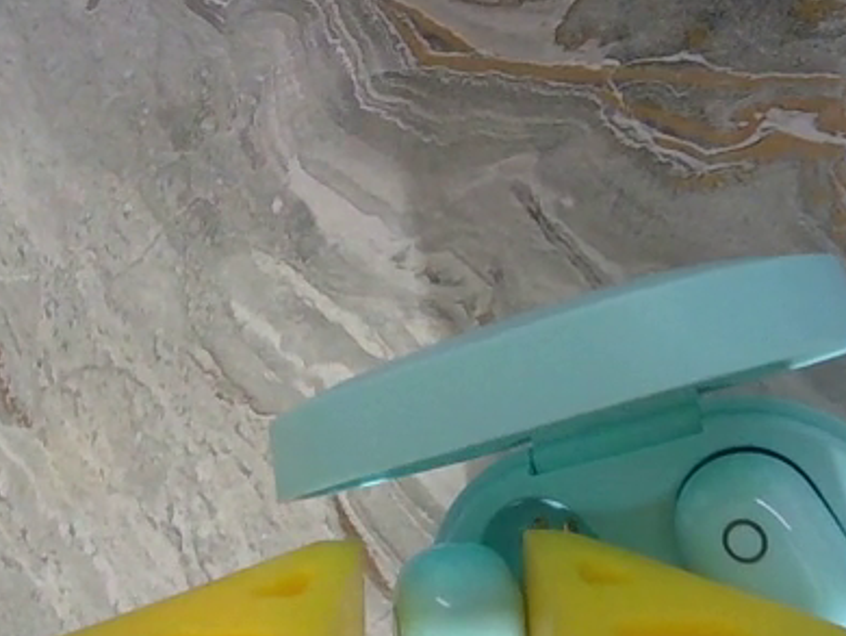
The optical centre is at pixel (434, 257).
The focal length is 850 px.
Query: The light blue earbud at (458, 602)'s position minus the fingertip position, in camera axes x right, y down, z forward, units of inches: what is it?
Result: 0.1, 0.0, -0.2
